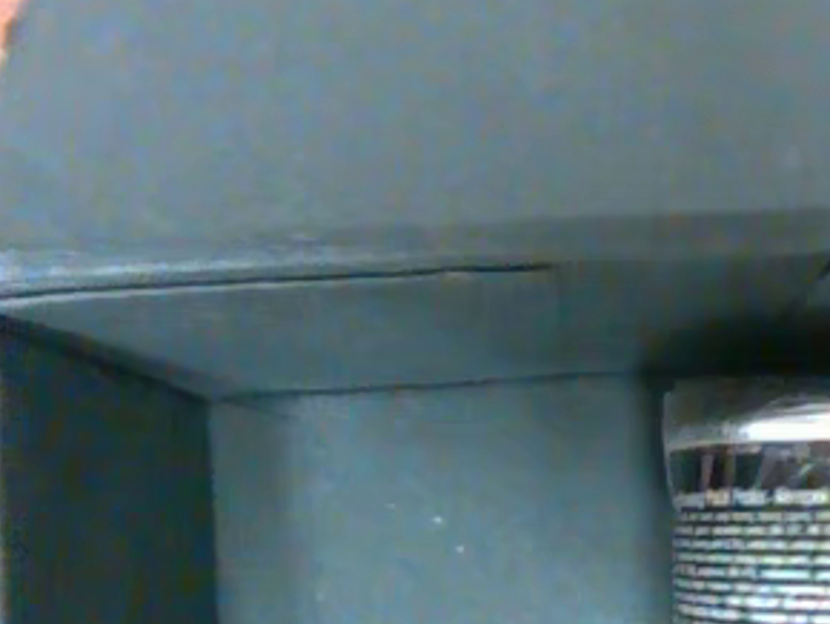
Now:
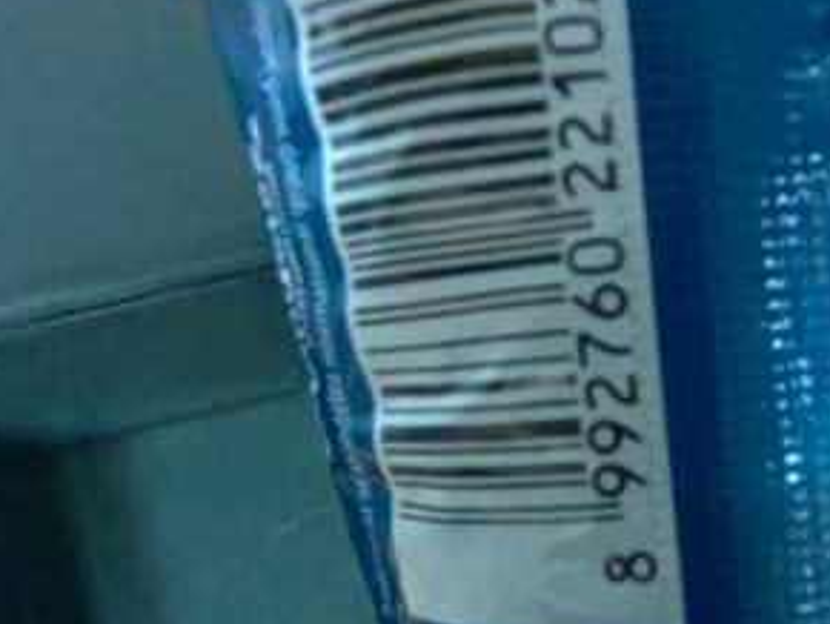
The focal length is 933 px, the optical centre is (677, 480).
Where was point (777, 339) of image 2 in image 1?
moved
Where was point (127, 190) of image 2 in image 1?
[423, 169]
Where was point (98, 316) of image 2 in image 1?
[366, 289]
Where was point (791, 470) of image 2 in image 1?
moved
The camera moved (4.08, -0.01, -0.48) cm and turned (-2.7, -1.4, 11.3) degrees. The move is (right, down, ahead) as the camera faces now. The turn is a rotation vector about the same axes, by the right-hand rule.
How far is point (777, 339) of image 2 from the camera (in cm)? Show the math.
In image 1: it moved, so can't triangulate
Depth by eye ≈ 4.8 cm
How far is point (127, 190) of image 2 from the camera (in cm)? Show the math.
In image 1: (423, 169)
Lens distortion: small
With the camera's turn undone = (423, 169) rotated by (2.7, 1.4, -11.3) degrees = (383, 177)
Shift in x = 383 - 127 = 256 px
Pixels from centre = 383 - 677 = -294 px
Depth = (focal length · move right - pixels from centre · move ahead) / shift = (933 · 4.08 - (-294) · (-0.48)) / 256 = (3806.64 - 141.12) / 256 = 3665.52 / 256 = 14.3 cm
